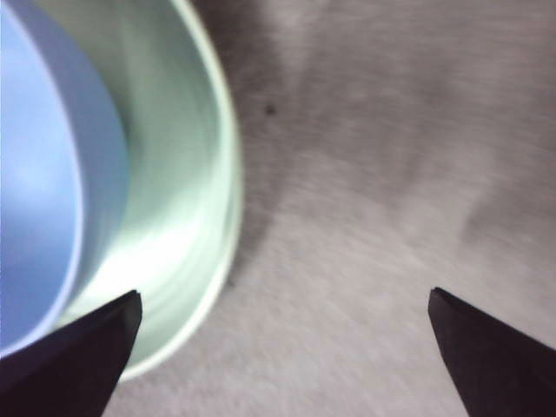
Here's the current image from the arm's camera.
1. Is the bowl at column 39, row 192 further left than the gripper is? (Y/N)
Y
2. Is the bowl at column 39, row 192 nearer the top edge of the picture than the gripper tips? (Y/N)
Y
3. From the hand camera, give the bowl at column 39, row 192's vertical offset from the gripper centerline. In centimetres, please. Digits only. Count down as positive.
-1.4
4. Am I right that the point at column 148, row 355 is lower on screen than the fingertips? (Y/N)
Y
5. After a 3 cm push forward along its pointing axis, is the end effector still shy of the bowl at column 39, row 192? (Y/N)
Y
